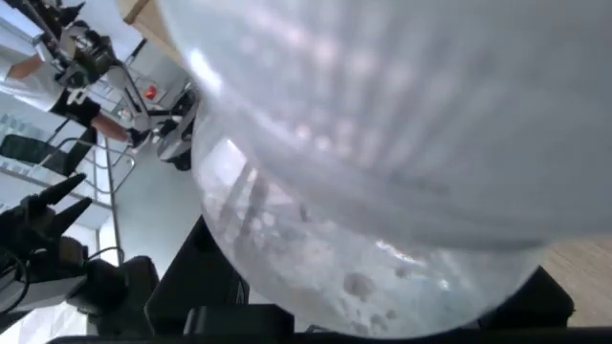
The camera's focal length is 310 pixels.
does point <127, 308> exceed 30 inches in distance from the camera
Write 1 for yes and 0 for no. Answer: 0
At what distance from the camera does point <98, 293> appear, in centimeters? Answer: About 52.8 centimeters.
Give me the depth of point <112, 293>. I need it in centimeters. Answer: The camera is 54.3 centimeters from point <112, 293>.
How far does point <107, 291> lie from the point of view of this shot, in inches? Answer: Close to 21.2 inches.
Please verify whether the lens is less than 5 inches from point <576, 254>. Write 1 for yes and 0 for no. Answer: 0
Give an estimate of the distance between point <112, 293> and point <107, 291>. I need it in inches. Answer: Around 0.4 inches, point to point.
